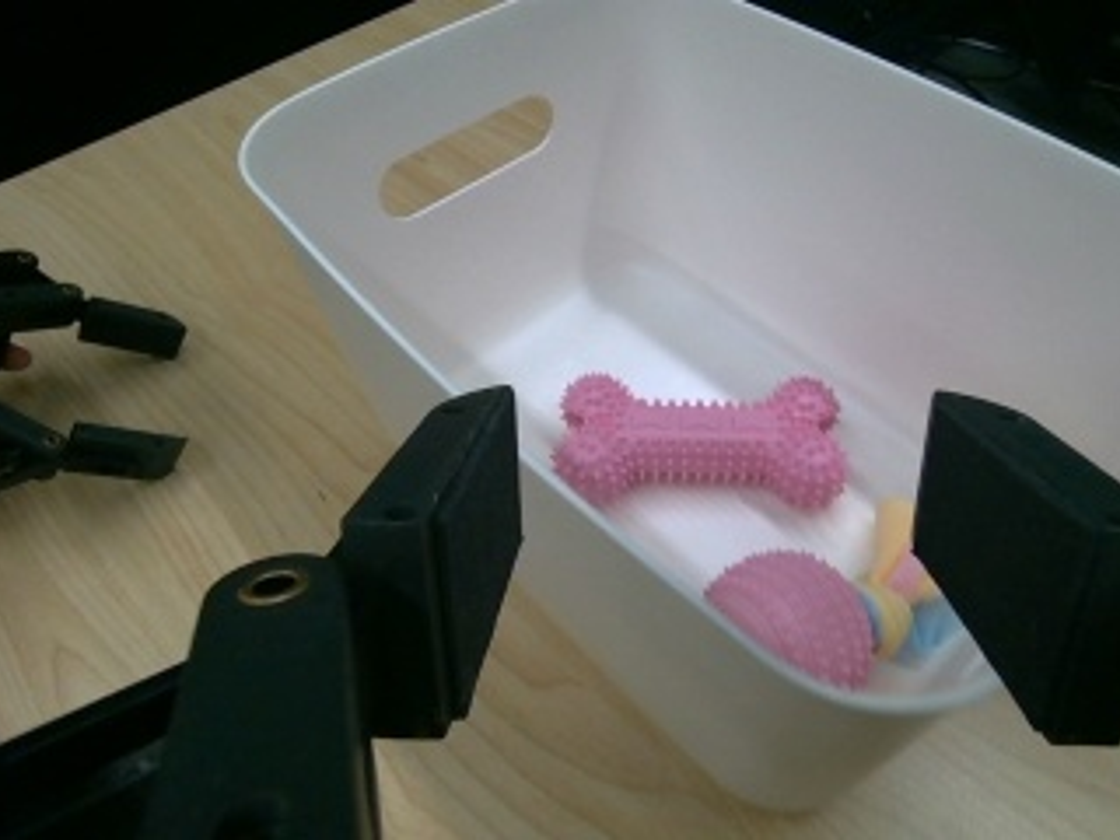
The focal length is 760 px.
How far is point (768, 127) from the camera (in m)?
0.299
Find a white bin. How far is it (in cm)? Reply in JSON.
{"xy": [768, 218], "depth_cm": 32.7}
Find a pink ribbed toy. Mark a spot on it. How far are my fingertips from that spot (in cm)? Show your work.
Where the fingertips would meet: pixel (716, 464), depth ≈ 11.2 cm
Pink ribbed toy: pixel (638, 442), depth ≈ 29.9 cm
Forward = object depth - fingertip depth = 29.9 - 11.2 = 18.7 cm
Right of the fingertips ≈ -1.6 cm
Down from the fingertips ≈ 0.3 cm
Straight-line distance = sqrt(forward^2 + right^2 + down^2) = sqrt(18.7^2 + (-1.6)^2 + 0.3^2) = 18.8 cm
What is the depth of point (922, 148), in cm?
25.6
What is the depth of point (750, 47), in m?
0.283
